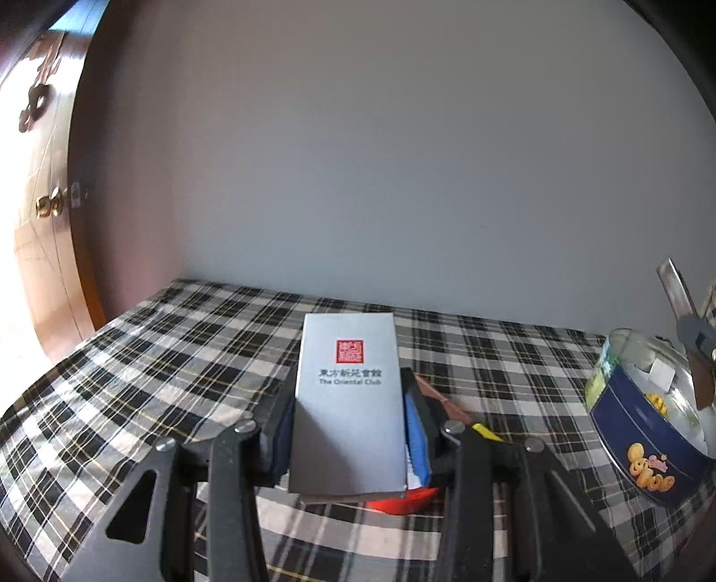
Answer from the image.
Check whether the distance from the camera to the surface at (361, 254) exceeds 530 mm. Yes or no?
no

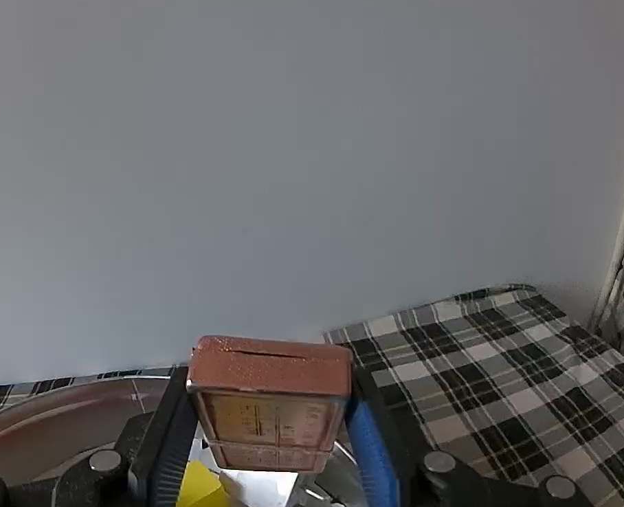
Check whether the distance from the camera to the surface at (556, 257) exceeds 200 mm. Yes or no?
yes

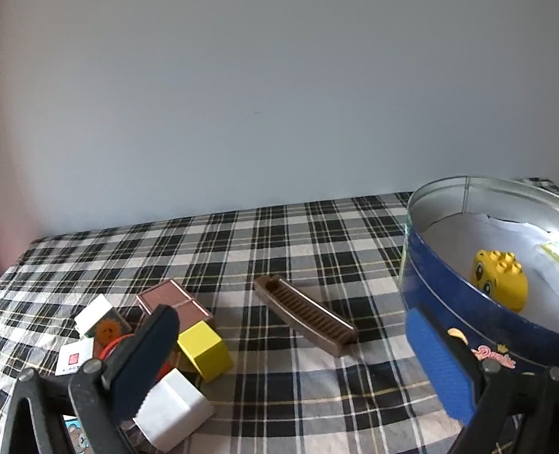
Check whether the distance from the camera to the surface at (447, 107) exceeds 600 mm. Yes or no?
no

